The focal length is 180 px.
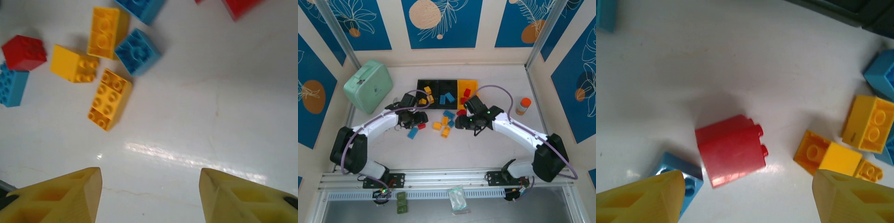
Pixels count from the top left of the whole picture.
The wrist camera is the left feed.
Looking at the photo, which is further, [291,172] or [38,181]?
[38,181]

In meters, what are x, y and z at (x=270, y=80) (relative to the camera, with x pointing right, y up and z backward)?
(0.101, 0.026, -0.150)

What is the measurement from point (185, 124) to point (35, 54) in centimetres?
21.1

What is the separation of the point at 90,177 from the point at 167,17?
0.528 ft

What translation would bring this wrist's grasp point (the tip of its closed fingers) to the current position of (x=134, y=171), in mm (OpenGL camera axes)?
(-18, -39, -127)

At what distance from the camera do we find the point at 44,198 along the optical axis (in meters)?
0.07

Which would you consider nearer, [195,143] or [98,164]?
[195,143]

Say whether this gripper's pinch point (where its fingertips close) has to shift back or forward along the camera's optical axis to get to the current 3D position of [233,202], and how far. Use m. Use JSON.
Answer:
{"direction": "back", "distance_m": 0.033}

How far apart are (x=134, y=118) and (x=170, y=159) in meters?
0.06

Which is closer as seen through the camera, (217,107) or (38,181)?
(217,107)

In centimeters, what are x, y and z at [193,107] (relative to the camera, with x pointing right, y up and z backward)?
(4.5, 0.4, -18.0)

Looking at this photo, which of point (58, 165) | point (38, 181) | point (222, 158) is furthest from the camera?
point (38, 181)

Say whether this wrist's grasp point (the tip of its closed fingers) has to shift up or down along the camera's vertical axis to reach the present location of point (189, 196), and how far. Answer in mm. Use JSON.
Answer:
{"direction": "down", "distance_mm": 59}

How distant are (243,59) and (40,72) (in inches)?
10.20

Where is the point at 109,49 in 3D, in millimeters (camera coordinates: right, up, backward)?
(-39, 63, -187)

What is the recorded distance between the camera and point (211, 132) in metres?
0.18

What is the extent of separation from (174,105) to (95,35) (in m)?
0.11

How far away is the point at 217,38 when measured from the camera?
162 millimetres

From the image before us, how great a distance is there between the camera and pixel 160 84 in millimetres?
190

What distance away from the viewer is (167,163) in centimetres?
20.2

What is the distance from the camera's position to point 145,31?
0.615 ft

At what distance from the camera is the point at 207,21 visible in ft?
0.53

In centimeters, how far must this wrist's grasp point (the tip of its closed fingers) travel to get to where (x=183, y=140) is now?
10.2

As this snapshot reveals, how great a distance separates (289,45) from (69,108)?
0.815ft

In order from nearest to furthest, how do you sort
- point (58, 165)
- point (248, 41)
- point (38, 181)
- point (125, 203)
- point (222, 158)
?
point (248, 41) → point (222, 158) → point (125, 203) → point (58, 165) → point (38, 181)

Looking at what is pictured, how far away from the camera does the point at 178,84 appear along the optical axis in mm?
182

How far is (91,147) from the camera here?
244mm
